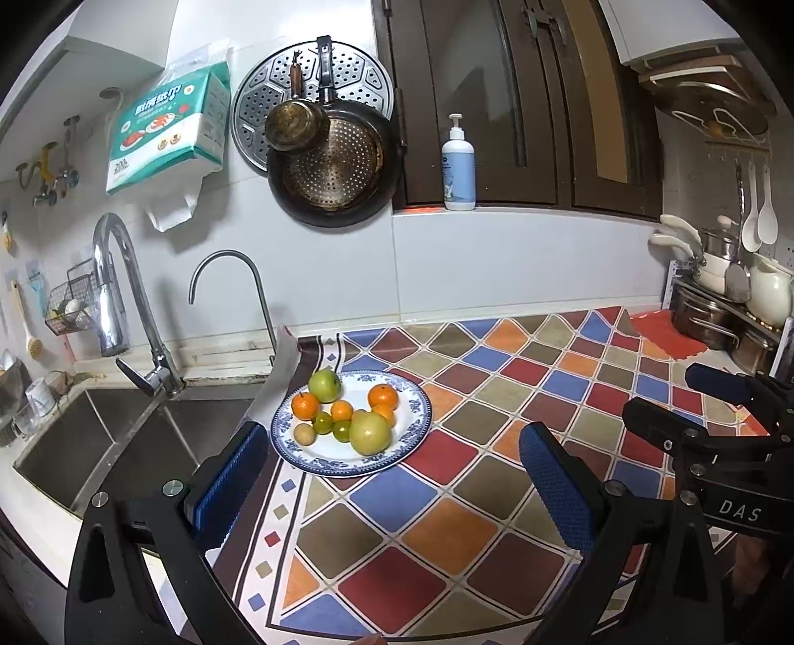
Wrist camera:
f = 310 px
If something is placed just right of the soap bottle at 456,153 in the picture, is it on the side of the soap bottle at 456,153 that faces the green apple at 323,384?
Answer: no
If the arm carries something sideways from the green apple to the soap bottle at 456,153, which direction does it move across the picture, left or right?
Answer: right
